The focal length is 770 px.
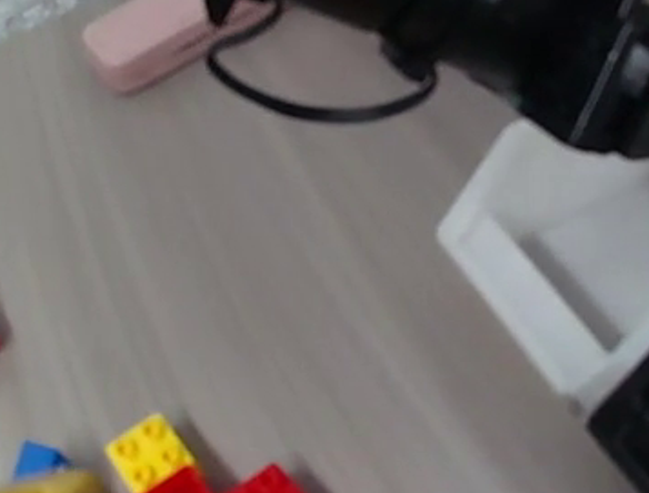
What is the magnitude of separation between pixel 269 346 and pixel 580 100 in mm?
213

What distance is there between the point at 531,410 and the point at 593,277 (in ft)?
0.27

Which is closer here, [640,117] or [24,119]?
[640,117]

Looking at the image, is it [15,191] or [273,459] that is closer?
[273,459]

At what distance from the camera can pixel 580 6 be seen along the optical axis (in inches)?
8.70

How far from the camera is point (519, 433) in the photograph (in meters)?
0.33

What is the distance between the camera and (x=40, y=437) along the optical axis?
1.174 feet

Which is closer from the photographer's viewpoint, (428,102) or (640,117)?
(640,117)

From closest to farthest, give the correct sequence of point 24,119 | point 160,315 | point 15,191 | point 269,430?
point 269,430 < point 160,315 < point 15,191 < point 24,119

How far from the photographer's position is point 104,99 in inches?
20.20

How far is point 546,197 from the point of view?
37.5cm

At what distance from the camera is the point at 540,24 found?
220 mm

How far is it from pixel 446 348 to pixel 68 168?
0.27 m

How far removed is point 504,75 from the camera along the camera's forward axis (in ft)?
0.78

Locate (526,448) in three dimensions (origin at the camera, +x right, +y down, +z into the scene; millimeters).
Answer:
(87, 93, 326)

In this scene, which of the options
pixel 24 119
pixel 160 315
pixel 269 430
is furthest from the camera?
pixel 24 119

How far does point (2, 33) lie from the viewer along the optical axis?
660 millimetres

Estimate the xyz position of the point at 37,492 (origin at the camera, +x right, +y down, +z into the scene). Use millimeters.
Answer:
(-39, 33, 91)

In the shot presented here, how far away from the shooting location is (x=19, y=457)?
318 millimetres

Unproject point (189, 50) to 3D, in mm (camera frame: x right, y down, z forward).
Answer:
(-98, -135, 520)

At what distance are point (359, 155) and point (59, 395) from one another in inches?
8.82

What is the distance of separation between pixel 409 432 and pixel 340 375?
4.4cm

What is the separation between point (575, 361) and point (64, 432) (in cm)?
24.8
